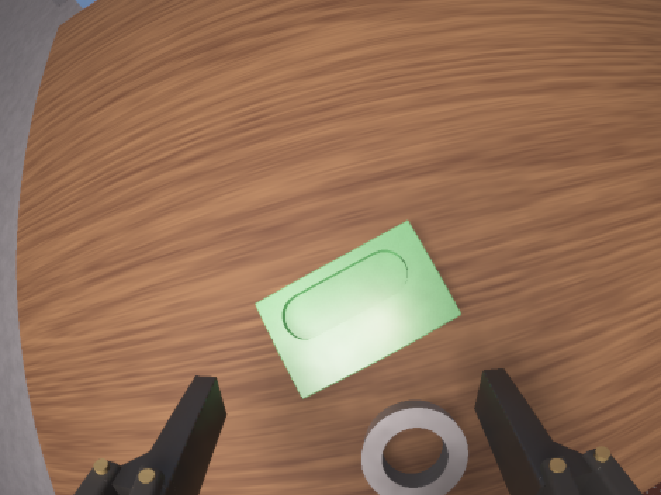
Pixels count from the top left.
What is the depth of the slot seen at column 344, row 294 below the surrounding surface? 0.006 meters
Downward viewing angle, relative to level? 75 degrees
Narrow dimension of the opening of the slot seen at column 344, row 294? 0.023 meters
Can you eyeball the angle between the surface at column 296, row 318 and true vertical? 90 degrees
